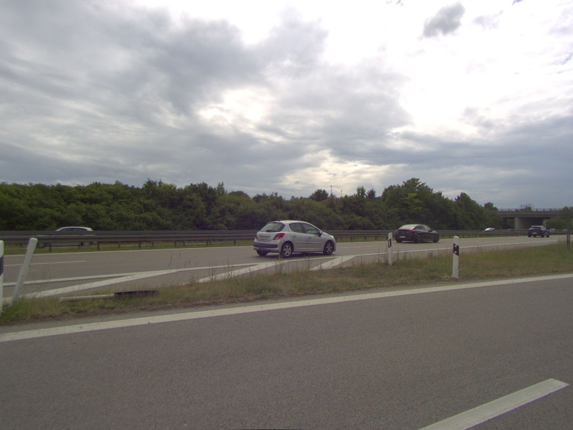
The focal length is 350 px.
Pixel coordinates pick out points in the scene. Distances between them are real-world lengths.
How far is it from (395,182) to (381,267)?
7234cm

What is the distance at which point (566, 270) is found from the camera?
1083 centimetres

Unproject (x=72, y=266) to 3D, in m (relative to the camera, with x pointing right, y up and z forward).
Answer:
(-5.99, -1.39, 9.59)

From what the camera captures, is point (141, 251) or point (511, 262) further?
point (141, 251)

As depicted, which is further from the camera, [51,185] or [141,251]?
[51,185]

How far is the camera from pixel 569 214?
2308cm

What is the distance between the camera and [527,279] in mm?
9076

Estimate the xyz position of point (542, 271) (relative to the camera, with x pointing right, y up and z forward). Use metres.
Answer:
(7.38, -1.57, 10.50)

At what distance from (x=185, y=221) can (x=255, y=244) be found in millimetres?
28271

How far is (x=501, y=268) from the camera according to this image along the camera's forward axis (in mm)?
10497

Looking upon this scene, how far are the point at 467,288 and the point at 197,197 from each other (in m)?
37.2

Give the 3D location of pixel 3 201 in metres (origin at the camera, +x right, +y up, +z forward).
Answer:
(-23.97, 1.10, 28.79)

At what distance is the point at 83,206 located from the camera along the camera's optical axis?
32.5m

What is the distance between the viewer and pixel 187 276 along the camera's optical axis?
8.44 m

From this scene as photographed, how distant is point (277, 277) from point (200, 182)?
3884cm

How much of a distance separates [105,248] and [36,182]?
24576mm

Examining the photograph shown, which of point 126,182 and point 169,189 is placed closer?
point 126,182

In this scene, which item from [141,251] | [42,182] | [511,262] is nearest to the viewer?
[511,262]

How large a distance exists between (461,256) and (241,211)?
111 feet

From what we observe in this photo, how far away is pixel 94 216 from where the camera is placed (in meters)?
32.7

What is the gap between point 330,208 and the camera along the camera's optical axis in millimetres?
62438

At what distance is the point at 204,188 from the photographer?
44713mm

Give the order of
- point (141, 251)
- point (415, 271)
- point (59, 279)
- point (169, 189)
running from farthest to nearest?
1. point (169, 189)
2. point (141, 251)
3. point (415, 271)
4. point (59, 279)
